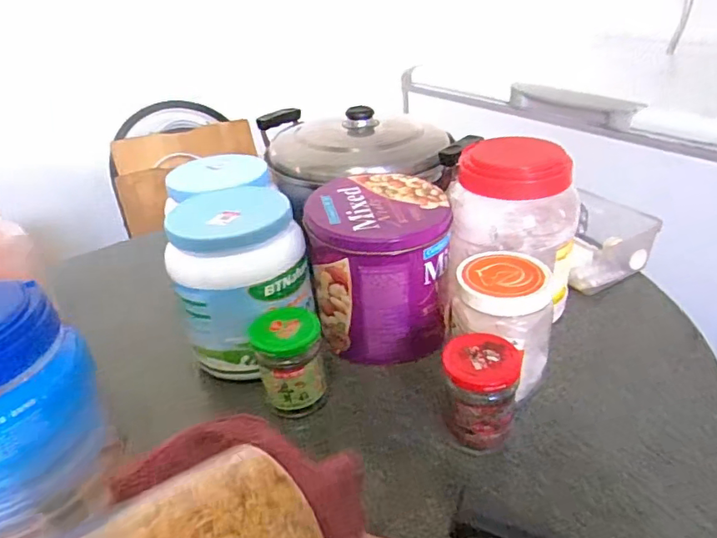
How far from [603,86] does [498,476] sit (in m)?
1.533

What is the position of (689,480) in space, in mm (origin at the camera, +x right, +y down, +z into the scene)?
(269, 172, 423)

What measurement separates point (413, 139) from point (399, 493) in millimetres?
445

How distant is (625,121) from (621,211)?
472 millimetres

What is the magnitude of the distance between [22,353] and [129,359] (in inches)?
12.73

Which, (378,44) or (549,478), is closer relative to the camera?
(549,478)

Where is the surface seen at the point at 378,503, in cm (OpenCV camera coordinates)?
(1.6, 18.9, 43.1)

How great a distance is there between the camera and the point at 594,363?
1.759 feet

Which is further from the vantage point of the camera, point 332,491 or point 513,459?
point 513,459

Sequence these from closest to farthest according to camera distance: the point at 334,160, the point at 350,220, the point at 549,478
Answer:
the point at 549,478 < the point at 350,220 < the point at 334,160

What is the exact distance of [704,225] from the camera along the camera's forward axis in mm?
1027

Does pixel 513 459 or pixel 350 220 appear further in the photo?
pixel 350 220

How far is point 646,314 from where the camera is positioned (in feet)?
1.949

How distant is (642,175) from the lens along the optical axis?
3.624 ft

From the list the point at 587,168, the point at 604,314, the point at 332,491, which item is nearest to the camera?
the point at 332,491

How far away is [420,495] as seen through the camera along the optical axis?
43.9cm

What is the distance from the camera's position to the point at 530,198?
1.736 ft

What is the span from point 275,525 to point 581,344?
0.419 m

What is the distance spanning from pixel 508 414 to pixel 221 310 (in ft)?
0.923

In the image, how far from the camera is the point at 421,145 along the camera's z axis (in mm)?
694

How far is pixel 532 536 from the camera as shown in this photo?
1.318ft

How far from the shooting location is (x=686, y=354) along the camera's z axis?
52.6cm

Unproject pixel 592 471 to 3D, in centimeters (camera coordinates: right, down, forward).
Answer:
(19.6, 17.0, 43.9)
